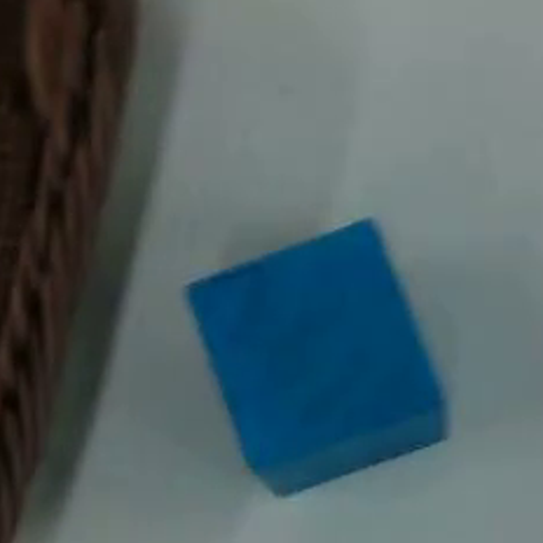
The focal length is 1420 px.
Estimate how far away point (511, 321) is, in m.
0.384
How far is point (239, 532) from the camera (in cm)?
38.1
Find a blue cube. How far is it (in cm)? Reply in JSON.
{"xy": [324, 368], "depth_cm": 33.6}
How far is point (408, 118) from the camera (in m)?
0.397
